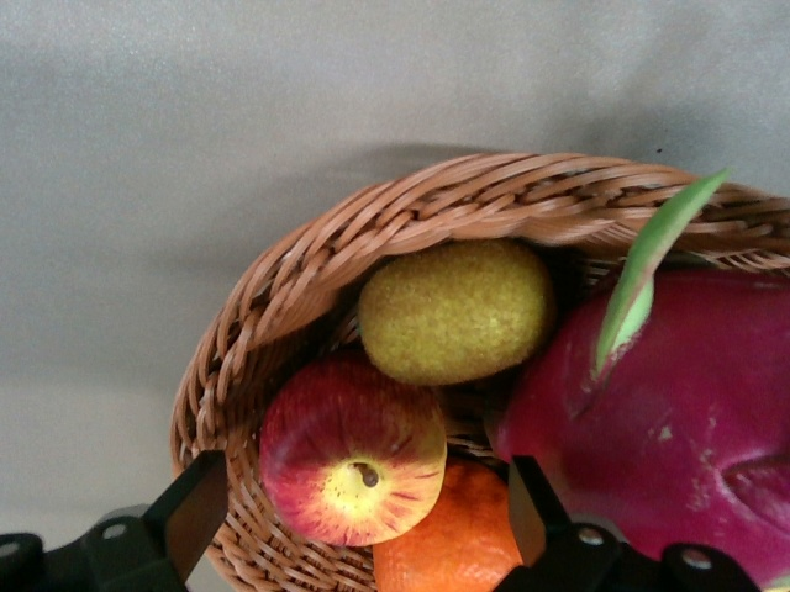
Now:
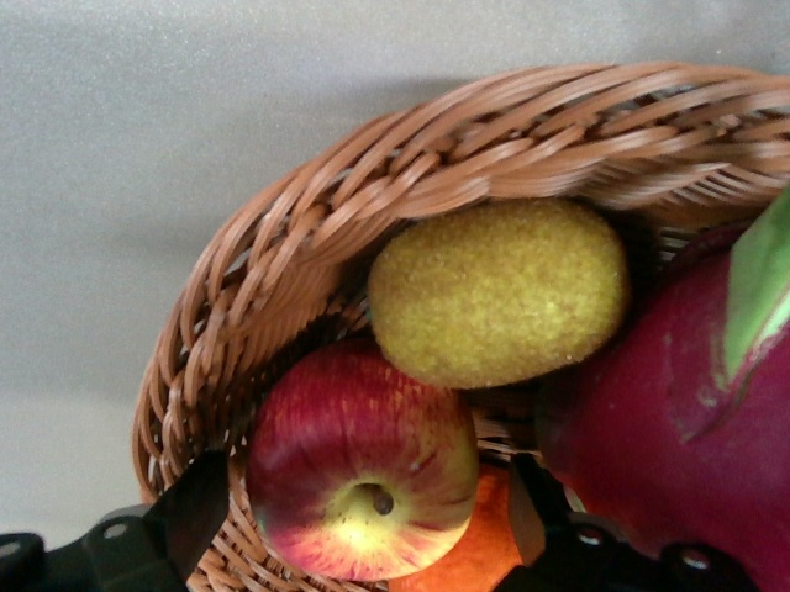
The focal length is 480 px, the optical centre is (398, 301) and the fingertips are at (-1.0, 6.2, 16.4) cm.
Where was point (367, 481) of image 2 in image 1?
[357, 460]
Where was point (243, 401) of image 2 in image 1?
[256, 400]
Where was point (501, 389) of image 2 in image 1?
[462, 388]
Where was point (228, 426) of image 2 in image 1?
[244, 421]
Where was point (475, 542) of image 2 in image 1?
[445, 517]
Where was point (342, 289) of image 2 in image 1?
[336, 309]
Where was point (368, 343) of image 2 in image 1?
[358, 353]
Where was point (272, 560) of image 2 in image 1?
[275, 539]
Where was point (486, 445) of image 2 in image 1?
[457, 441]
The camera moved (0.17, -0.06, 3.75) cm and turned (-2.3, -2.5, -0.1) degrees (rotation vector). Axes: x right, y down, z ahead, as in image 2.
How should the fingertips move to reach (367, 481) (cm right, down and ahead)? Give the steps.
In image 1: (357, 460)
Lens distortion: small
With the camera's turn undone = (357, 460) rotated by (2.3, 2.5, 0.1) degrees = (378, 438)
Disparity in y = 438 - 481 = -43 px
Pixels from centre = 438 - 301 = 137 px
Depth = (focal length · move down - pixels from centre · move ahead) / disparity = (480 · (-0.06) - 137 · 3.75) / (-43) = (-28.8 - 513.75) / (-43) = -542.55 / (-43) = 12.6 cm
Right of the camera = (x - centre x) · depth / focal length = (367 - 398) · 12.6 / 480 = -0.8 cm
Down from the camera = (y - centre y) · depth / focal length = (481 - 301) · 12.6 / 480 = 4.7 cm
Offset = (right, down, depth) - fingertips = (-0.8, 4.7, 12.6) - (-1.0, 6.2, 16.4) = (0.2, -1.5, -3.8) cm
If I closed now, would that point be between the fingertips? maybe
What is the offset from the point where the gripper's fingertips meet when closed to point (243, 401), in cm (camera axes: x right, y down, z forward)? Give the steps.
In image 1: (256, 400)
Lens distortion: small
With the camera's turn undone = (256, 400) rotated by (2.3, 2.5, 0.1) degrees = (279, 379)
Disparity in x = 279 - 243 = 36 px
Pixels from centre = 279 - 398 = -119 px
Depth = (focal length · move right - pixels from centre · move ahead) / disparity = (480 · 0.17 - (-119) · 3.75) / 36 = (81.6 - (-446.25)) / 36 = 527.85 / 36 = 14.7 cm
Right of the camera = (x - centre x) · depth / focal length = (243 - 398) · 14.7 / 480 = -4.7 cm
Down from the camera = (y - centre y) · depth / focal length = (401 - 301) · 14.7 / 480 = 3.1 cm
Offset = (right, down, depth) - fingertips = (-4.7, 3.1, 14.7) - (-1.0, 6.2, 16.4) = (-3.7, -3.1, -1.7) cm
If I closed now, would that point be between the fingertips? no
